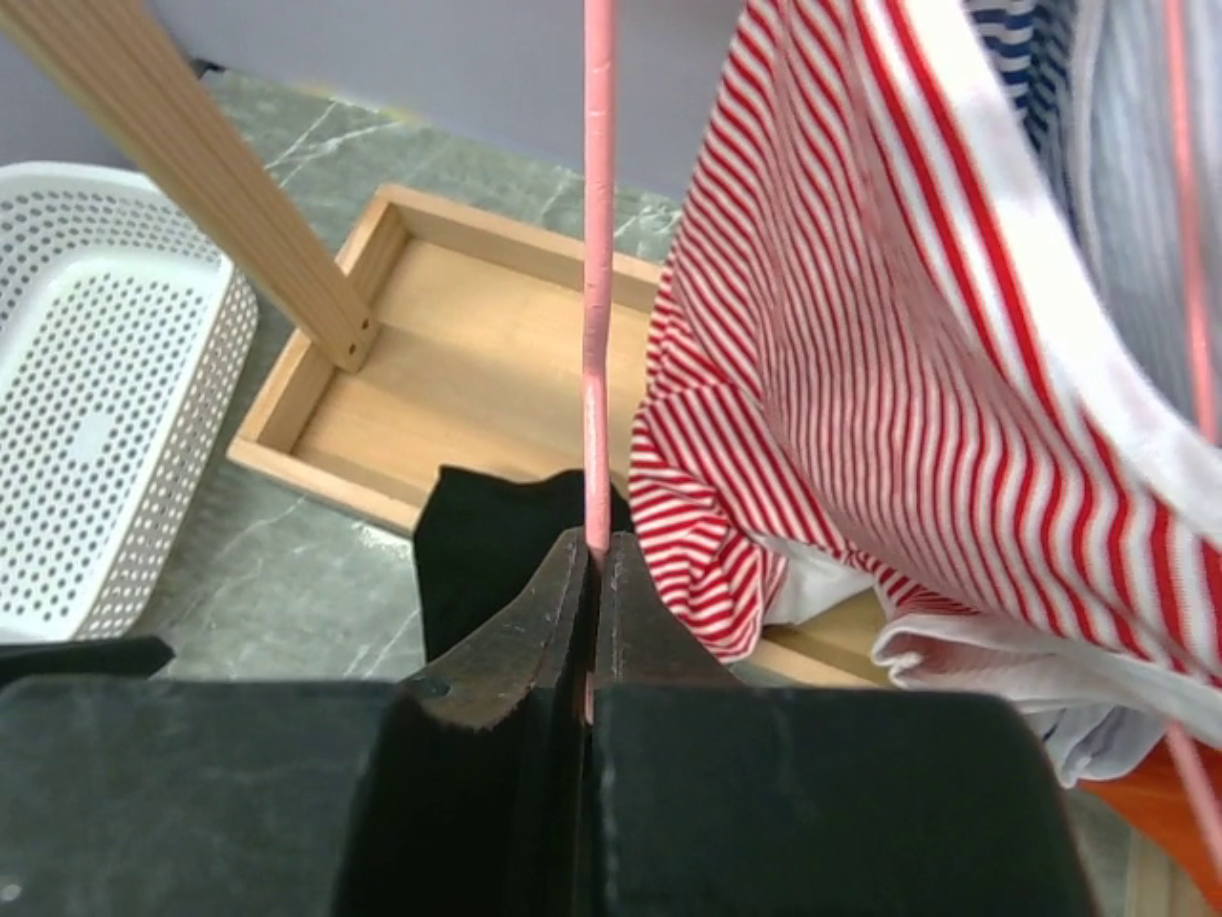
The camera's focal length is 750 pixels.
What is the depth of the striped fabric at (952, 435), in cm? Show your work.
True size ≈ 18.5 cm
Endpoints: (913, 665), (1011, 94)
Apparent size = √((1011 − 913)² + (665 − 94)²) = 579 px
Distance from the camera = focal length × true size ÷ apparent size = 750 × 18.5 ÷ 579 = 24.0 cm
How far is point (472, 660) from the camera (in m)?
0.083
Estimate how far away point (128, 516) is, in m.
0.459
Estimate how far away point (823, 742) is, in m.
0.032
